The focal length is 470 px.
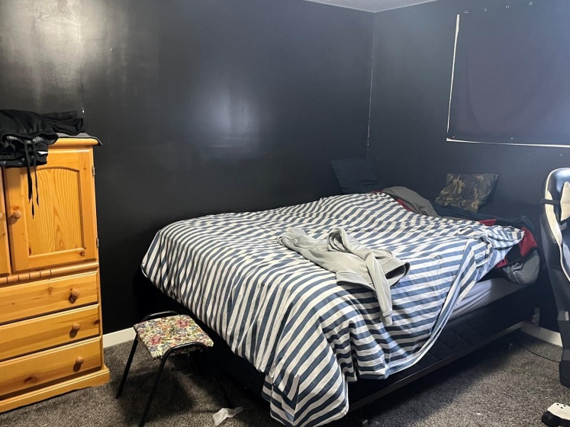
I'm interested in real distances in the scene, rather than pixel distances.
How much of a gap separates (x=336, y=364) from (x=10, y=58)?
6.95 ft

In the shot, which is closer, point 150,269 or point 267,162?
point 150,269

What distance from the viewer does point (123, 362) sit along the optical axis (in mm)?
2630

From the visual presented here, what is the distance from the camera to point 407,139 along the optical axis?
367 cm

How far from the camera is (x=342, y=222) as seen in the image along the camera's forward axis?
3027 mm

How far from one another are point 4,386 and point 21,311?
0.36 meters

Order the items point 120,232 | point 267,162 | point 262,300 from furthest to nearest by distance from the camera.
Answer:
1. point 267,162
2. point 120,232
3. point 262,300

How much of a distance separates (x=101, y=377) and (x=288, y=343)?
1.20 meters

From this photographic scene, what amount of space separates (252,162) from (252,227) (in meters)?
0.65

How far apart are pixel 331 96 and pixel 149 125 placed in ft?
4.86

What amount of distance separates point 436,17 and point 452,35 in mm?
204

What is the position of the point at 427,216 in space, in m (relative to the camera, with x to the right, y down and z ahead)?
(0.91, 0.02, 3.04)

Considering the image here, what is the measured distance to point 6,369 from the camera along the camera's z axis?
84.0 inches

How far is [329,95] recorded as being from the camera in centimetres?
363

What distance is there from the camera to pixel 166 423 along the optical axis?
2111 mm

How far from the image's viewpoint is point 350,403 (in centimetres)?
198

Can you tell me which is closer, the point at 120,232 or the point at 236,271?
the point at 236,271

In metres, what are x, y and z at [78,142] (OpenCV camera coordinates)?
(-0.95, -0.32, 2.15)

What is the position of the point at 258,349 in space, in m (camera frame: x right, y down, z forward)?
(-0.11, 0.55, 1.93)

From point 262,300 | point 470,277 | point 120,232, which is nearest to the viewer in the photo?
point 262,300

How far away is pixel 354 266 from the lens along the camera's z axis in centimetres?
201

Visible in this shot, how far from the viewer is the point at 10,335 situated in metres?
2.12

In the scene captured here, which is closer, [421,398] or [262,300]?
[262,300]
